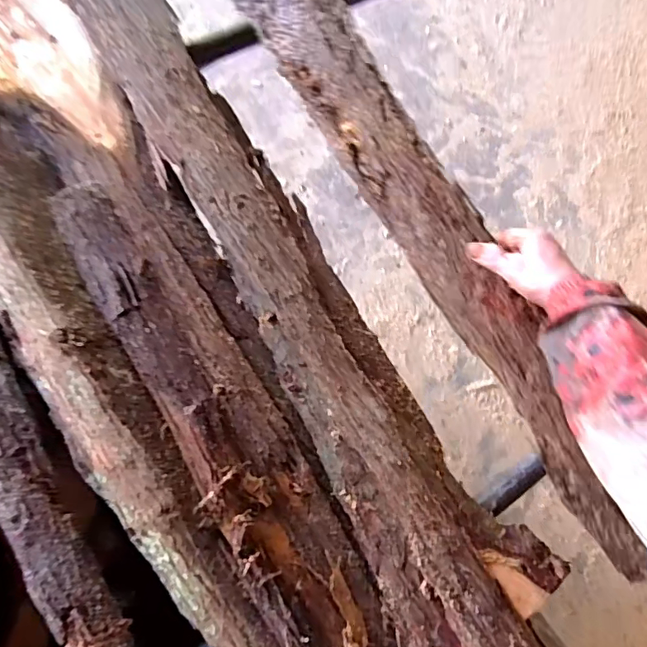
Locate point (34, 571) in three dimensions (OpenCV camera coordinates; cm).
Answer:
(-27.4, 24.2, 52.4)

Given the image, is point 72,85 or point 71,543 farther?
point 72,85

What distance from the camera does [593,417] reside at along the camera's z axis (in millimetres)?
366

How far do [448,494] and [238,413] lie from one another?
0.793ft

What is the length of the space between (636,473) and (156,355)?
465mm

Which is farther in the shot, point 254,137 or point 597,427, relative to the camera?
point 254,137

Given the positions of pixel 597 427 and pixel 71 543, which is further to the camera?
pixel 71 543

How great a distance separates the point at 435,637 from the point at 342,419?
0.235 metres

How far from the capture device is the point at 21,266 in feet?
1.870

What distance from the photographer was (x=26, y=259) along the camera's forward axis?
57.1cm

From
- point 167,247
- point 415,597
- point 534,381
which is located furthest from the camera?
point 167,247

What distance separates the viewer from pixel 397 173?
23.33 inches

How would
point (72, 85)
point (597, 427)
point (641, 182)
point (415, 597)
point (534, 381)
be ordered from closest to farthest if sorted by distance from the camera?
point (597, 427) → point (415, 597) → point (534, 381) → point (72, 85) → point (641, 182)

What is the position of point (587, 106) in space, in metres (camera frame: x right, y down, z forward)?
(0.778, -0.636, 1.354)

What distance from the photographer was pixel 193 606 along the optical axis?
0.508 meters

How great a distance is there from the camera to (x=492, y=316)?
55.3 cm

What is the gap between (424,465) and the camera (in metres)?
0.520

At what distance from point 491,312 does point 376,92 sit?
0.979 ft

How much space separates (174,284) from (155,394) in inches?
4.79

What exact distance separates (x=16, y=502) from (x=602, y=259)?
1.344 metres

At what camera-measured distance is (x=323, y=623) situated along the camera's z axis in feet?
1.615

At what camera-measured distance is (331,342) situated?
1.840ft

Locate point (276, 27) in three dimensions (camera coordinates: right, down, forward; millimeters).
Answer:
(-53, -380, 662)
